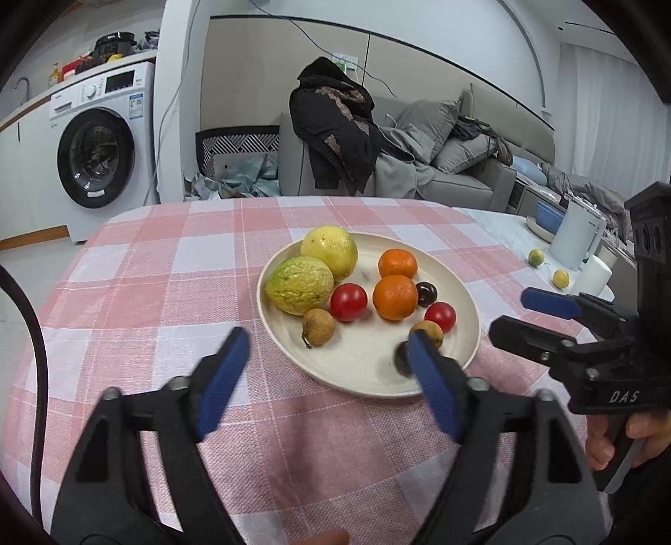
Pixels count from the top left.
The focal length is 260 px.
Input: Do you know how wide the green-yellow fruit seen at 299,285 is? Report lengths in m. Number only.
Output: 0.049
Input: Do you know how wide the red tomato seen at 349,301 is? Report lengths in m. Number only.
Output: 0.030
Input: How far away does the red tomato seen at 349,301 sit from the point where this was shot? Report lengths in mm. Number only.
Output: 202
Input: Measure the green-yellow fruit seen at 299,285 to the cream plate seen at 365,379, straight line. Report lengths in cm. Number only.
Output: 8.5
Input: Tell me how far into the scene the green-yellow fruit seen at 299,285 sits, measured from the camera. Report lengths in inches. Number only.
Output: 7.5
